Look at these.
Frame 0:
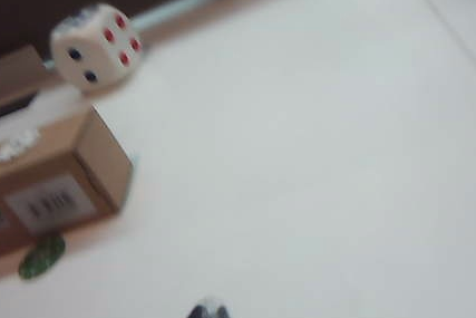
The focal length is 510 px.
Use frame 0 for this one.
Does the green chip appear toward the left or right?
left
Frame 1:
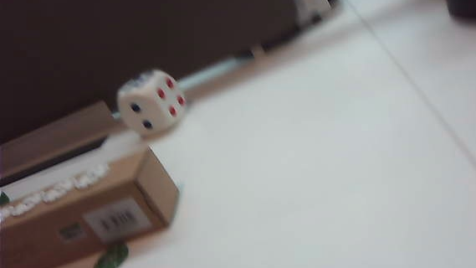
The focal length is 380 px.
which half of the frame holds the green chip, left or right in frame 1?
left
